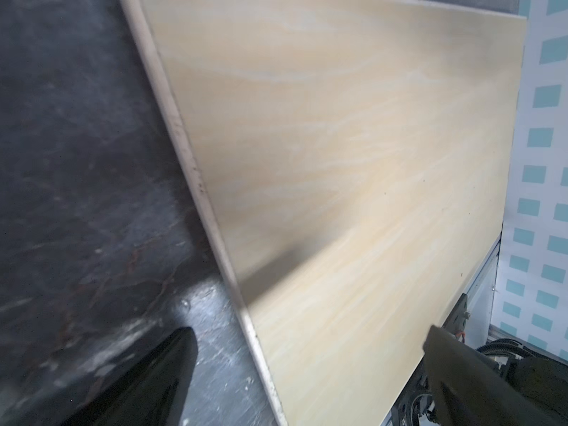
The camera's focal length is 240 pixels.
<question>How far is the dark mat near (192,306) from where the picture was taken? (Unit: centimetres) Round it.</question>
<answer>10 cm</answer>
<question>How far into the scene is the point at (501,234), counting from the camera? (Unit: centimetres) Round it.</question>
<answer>44 cm</answer>
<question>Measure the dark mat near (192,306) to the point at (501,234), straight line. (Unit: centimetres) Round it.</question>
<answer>59 cm</answer>
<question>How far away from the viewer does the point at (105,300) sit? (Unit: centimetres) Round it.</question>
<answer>9 cm</answer>
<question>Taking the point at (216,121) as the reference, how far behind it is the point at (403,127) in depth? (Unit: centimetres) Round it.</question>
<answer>6 cm</answer>
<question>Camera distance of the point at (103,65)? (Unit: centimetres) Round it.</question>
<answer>7 cm</answer>
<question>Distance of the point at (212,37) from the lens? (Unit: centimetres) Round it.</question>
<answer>8 cm</answer>
